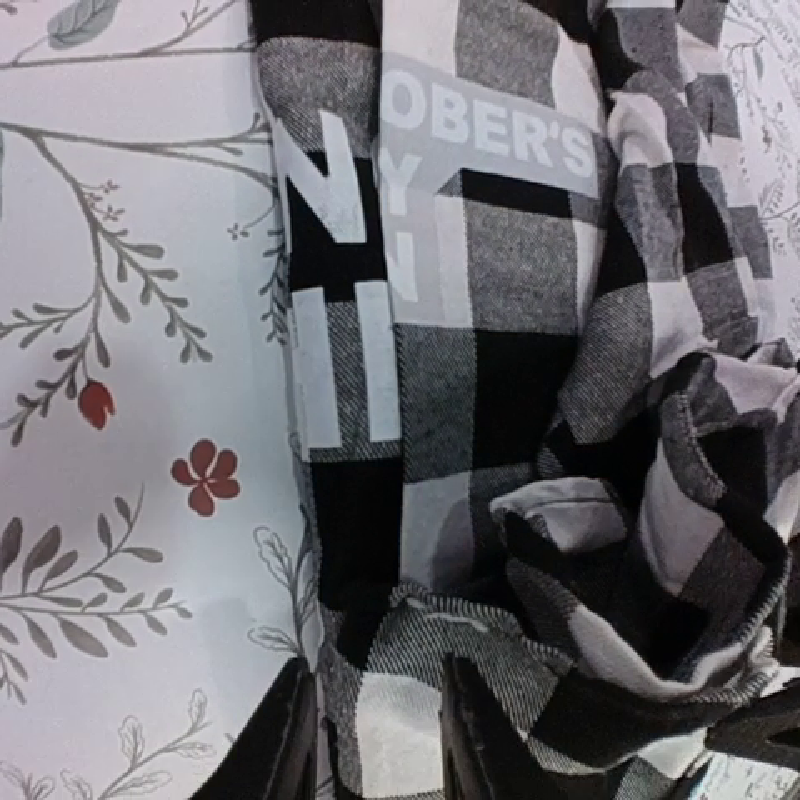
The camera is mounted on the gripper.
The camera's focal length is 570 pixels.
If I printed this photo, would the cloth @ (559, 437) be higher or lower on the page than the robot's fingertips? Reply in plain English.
The cloth @ (559, 437) is higher in the photo.
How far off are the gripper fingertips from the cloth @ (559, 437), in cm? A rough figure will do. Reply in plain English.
The cloth @ (559, 437) lies roughly 8 centimeters from the fingertips.
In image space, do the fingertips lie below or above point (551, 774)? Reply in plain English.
The fingertips appear above point (551, 774) in the shot.
